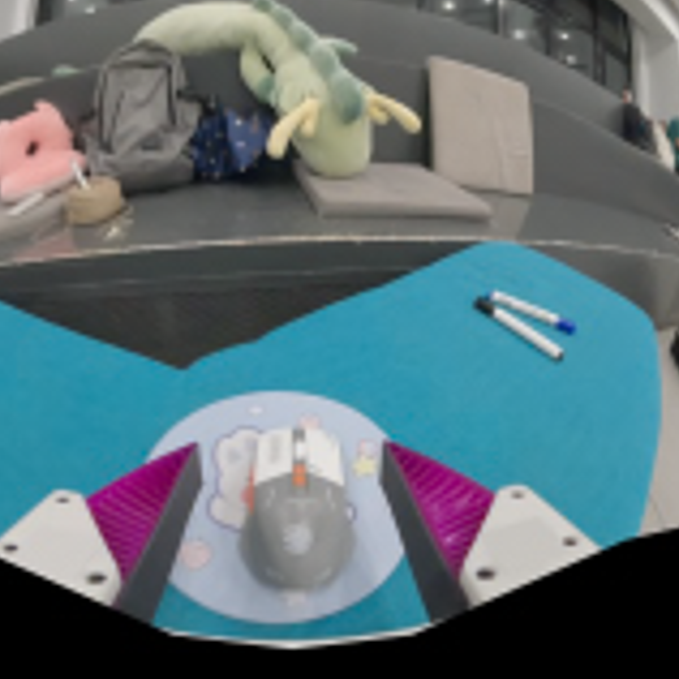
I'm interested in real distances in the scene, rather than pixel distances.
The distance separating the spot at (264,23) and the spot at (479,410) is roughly 1.07 m.
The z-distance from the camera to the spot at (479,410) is 0.34 m.
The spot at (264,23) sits 0.75 m from the camera.
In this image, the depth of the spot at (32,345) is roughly 0.34 m.
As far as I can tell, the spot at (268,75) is 0.85 m from the camera.
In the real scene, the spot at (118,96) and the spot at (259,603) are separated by 1.08 m, point to point.
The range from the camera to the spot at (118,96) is 0.70 m.
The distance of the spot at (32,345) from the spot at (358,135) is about 0.83 m.
